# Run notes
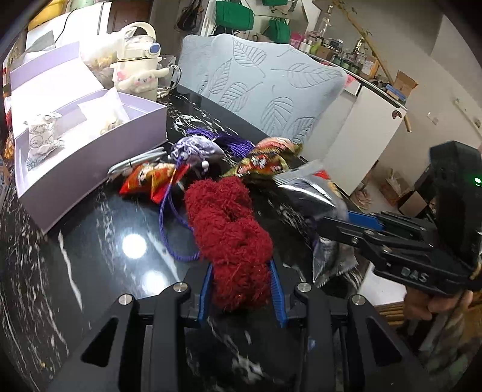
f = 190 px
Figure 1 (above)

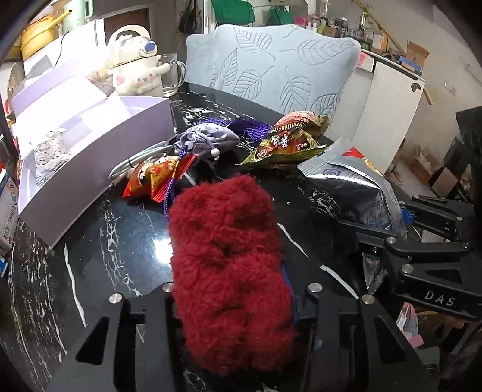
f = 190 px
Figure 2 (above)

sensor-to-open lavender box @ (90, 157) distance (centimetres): 14
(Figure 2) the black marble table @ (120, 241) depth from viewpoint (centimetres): 13
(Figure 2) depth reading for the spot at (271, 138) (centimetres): 17
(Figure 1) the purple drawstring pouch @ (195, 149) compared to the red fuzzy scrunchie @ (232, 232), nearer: red fuzzy scrunchie
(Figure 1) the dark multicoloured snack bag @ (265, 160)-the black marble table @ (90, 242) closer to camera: black marble table
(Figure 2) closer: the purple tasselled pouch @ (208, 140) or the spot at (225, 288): spot at (225, 288)
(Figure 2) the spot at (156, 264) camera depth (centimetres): 12
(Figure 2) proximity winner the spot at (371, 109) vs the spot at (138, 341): spot at (138, 341)
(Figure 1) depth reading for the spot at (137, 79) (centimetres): 23
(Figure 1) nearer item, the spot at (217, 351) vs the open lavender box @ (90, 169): spot at (217, 351)
